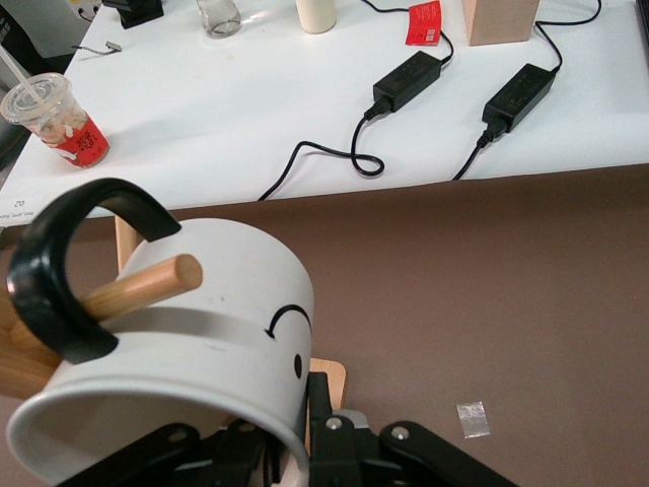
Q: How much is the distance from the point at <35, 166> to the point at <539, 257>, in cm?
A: Just about 77.5 centimeters.
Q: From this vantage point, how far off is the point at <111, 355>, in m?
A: Around 0.105 meters.
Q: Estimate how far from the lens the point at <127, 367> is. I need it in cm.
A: It's 10.3 centimeters away.
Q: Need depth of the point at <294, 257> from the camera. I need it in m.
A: That's 0.168 meters.
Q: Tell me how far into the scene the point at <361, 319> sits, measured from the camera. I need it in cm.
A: Close to 43.3 centimeters.
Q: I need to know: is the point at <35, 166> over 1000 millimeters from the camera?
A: No.
